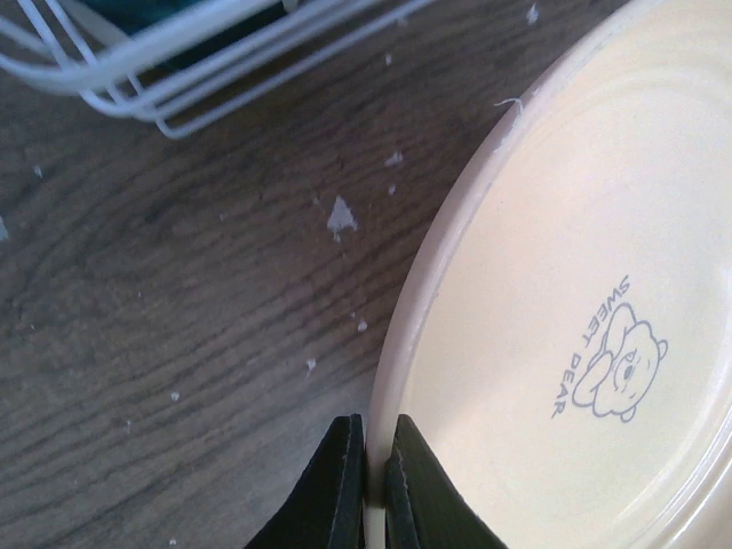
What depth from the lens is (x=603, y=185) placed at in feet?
0.358

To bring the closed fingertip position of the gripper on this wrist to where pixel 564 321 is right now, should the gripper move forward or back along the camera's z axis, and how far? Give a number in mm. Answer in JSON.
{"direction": "forward", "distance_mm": 23}

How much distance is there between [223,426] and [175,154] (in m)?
0.137

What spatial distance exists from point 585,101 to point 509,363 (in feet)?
0.207

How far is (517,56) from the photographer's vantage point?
25.0 centimetres

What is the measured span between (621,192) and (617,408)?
0.068 m

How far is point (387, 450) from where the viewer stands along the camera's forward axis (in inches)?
3.18

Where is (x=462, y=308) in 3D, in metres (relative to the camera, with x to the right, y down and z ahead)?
(0.021, 0.007, 0.102)

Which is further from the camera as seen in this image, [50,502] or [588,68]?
[50,502]

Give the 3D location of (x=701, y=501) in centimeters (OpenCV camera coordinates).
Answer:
(12.5, 8.5, 16.8)

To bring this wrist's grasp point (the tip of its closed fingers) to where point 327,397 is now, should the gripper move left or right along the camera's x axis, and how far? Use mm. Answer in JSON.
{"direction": "left", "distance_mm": 23}

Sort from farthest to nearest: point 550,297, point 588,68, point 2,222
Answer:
1. point 2,222
2. point 550,297
3. point 588,68

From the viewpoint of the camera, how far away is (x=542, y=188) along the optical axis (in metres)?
0.102

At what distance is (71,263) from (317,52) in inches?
6.33

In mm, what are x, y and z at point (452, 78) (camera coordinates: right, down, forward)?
(45, -109, 244)

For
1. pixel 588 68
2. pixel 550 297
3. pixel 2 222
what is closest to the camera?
pixel 588 68

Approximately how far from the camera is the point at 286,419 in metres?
0.230

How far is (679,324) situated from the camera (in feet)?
0.454

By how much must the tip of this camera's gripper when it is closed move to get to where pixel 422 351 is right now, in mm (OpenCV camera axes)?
(11, -19, 2)

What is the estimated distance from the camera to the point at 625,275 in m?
0.122

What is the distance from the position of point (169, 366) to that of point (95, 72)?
150 millimetres

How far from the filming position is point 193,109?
0.221 m

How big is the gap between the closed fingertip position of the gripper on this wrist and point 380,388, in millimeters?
20

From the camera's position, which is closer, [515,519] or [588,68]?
[588,68]

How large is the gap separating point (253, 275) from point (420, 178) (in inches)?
3.99

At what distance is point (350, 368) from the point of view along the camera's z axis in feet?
0.774

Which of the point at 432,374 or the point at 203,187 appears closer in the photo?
the point at 432,374
